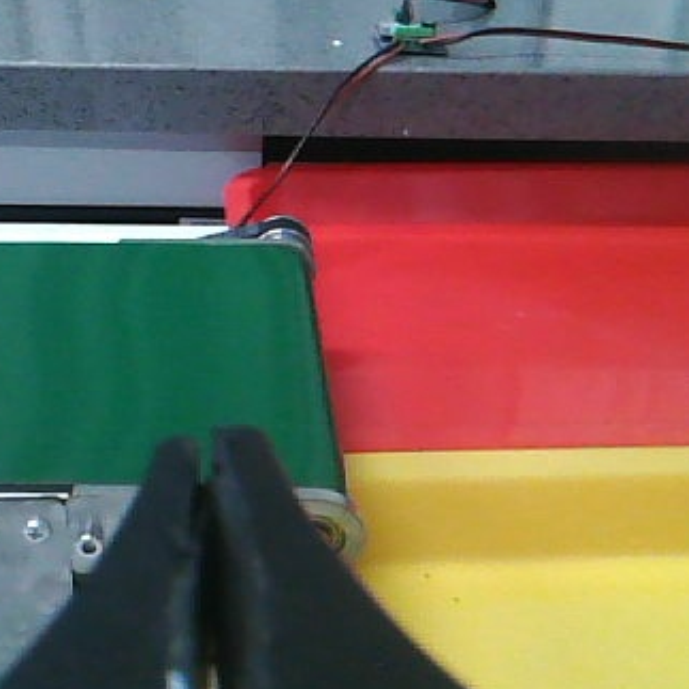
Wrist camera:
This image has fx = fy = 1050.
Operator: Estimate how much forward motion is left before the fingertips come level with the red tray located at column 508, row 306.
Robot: 37.4 cm
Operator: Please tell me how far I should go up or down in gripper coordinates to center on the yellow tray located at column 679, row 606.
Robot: down: 16.3 cm
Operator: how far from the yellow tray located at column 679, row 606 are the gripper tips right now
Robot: 28.5 cm
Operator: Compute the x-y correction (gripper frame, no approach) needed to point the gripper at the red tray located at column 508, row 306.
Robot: right: 14.6 cm / down: 14.6 cm
